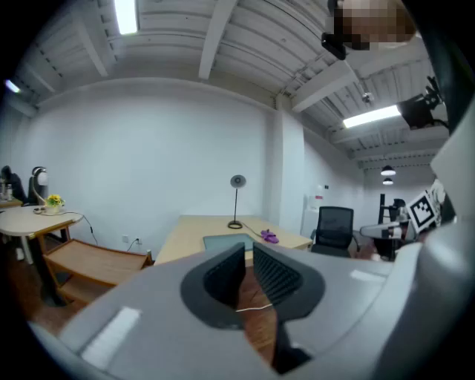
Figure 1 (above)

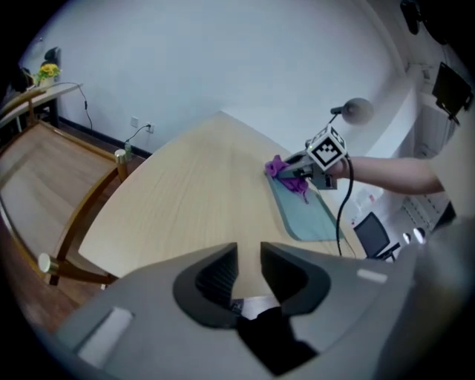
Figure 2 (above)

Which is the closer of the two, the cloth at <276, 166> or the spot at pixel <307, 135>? The cloth at <276, 166>.
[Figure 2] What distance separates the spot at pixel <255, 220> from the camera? 0.20 m.
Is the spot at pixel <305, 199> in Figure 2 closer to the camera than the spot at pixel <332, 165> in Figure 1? Yep.
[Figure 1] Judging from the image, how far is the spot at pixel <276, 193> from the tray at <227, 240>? 1.07 m.
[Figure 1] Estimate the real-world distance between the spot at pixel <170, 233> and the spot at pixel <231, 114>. 1.55 m.
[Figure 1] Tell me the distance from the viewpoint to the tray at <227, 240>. 0.69 m.
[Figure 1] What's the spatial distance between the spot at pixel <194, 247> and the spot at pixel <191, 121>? 1.33 m.
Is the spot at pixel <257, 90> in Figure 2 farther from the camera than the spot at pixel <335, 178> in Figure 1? Nope.
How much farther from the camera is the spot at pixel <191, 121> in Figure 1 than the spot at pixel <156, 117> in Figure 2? 0.43 m.
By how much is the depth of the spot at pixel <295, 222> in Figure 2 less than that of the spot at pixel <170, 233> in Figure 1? 0.40 m.
